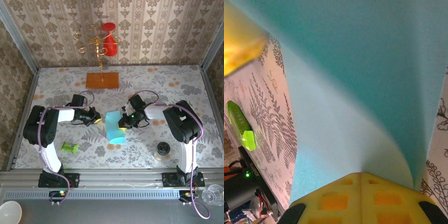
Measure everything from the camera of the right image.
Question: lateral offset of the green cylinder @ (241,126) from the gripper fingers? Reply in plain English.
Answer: Roughly 181 mm to the left for the green cylinder @ (241,126).

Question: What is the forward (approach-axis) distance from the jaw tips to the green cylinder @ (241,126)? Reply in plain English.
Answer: About 173 mm, forward only.

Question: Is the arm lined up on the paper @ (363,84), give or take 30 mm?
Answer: No.

